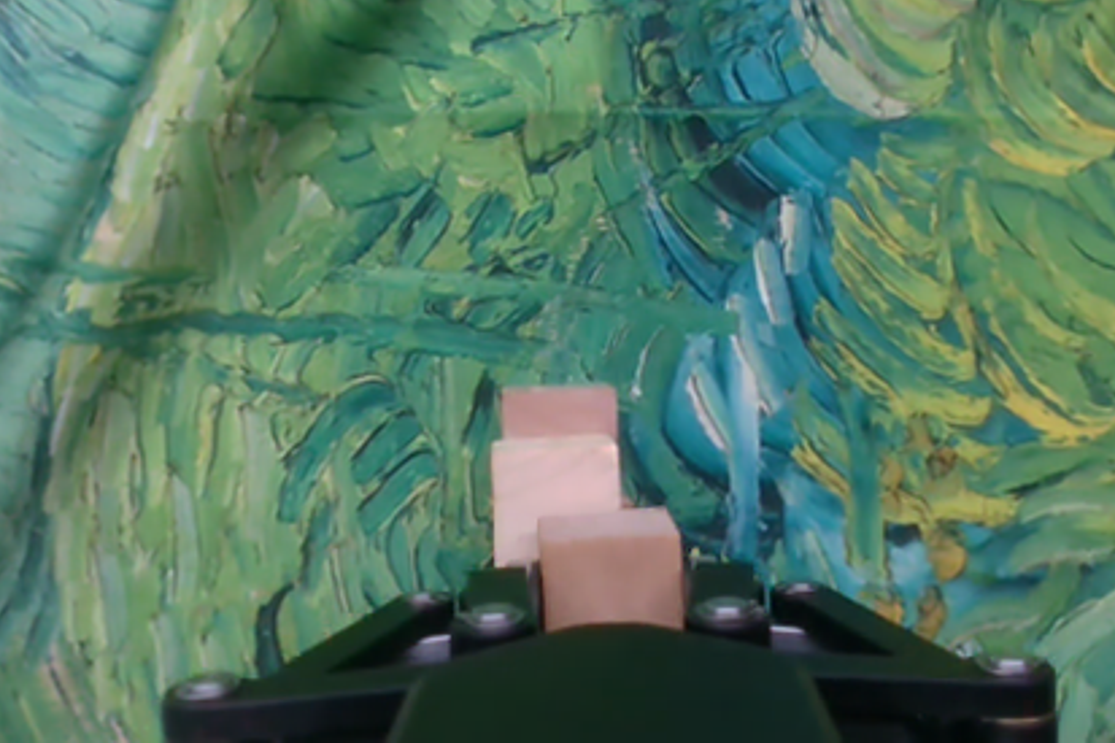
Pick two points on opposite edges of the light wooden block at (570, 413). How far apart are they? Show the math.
Actual size ≈ 2.9 cm
Opposite edges: (503, 413), (616, 413)
Size in pixels = 616 − 503 = 113 px
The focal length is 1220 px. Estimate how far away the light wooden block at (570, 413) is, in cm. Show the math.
Depth = focal length × actual size ÷ size in pixels = 1220 × 2.9 ÷ 113 = 31.3 cm
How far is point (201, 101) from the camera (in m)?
0.316
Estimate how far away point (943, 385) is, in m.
0.356
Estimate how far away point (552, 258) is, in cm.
34.6
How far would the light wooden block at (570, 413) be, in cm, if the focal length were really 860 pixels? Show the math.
Depth = focal length × actual size ÷ size in pixels = 860 × 2.9 ÷ 113 = 22.1 cm
